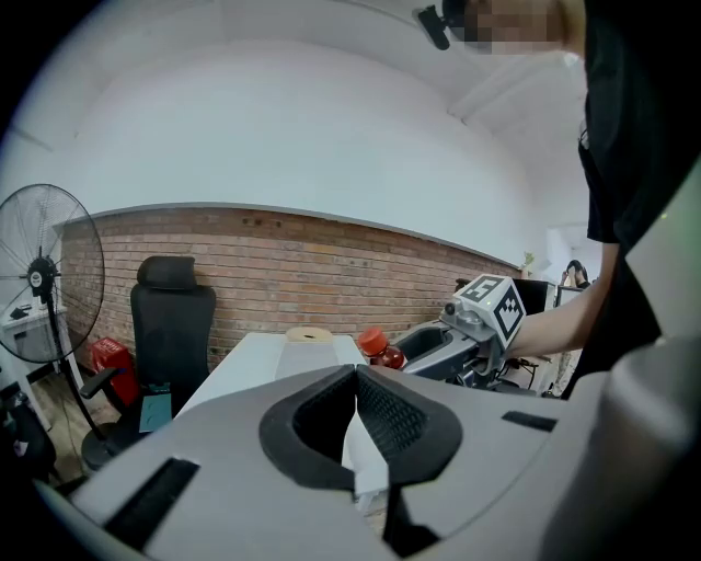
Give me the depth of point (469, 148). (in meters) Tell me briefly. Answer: Roughly 1.064 m from the viewpoint.
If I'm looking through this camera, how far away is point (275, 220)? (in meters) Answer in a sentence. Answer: It's roughly 0.843 m from the lens.
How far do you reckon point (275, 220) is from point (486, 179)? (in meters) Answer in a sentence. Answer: That's roughly 1.829 m.
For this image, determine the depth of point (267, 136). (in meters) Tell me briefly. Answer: Approximately 0.653 m.
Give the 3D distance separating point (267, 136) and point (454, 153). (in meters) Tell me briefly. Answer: Just about 1.341 m.
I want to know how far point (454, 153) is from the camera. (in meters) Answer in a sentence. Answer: That's 1.008 m.
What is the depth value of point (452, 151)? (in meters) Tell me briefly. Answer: 1.004 m or so.
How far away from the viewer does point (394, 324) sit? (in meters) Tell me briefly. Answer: Estimated at 1.111 m.
